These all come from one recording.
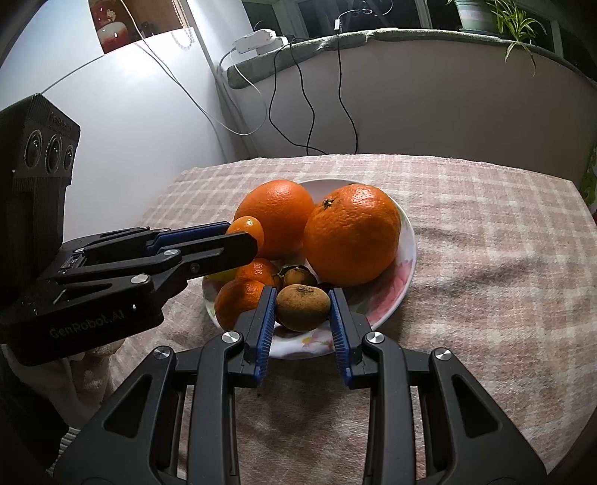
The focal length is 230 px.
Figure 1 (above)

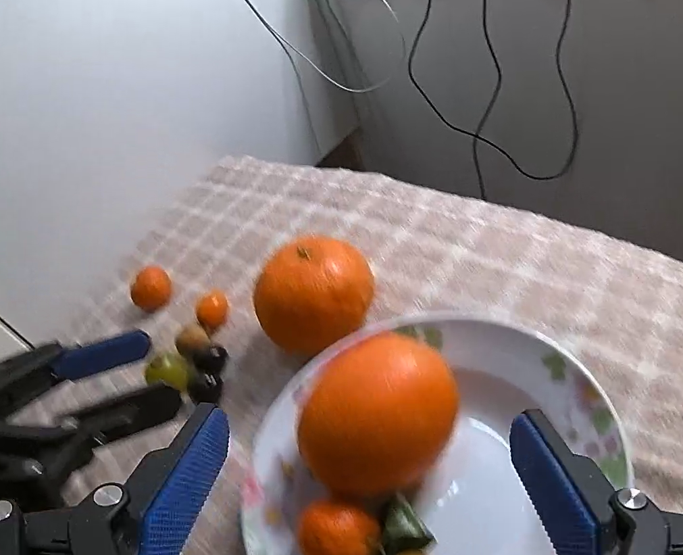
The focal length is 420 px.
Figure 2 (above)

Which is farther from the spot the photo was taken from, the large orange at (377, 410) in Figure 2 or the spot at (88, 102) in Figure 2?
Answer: the spot at (88, 102) in Figure 2
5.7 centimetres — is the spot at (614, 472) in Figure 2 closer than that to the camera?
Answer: no
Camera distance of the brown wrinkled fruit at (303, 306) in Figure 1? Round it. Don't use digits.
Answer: eleven centimetres
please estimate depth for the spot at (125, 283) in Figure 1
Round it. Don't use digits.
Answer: six centimetres
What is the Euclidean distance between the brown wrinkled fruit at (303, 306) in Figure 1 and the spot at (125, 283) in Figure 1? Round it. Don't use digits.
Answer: eight centimetres
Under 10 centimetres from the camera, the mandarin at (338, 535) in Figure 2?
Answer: no
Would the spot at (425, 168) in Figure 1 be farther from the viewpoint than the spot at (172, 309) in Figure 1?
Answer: yes
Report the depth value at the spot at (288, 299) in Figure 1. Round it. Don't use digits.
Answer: eleven centimetres
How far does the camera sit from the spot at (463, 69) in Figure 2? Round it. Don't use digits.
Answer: forty-nine centimetres
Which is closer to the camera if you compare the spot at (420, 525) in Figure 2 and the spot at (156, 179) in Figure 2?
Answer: the spot at (420, 525) in Figure 2
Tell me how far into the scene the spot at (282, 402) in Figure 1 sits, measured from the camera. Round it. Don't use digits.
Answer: thirteen centimetres
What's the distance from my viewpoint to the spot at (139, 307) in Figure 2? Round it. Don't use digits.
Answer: thirty-five centimetres
